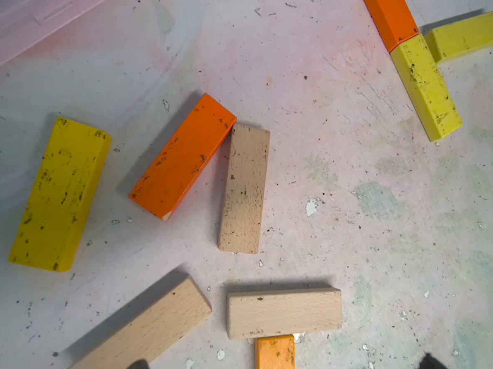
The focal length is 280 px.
State the distance between the gripper fingertips and the orange block @ column 161, row 189. Measure in m.
Answer: 0.141 m.
the yellow block @ column 67, row 176 or the orange bar @ column 274, row 362 closer to fingers
Answer: The orange bar.
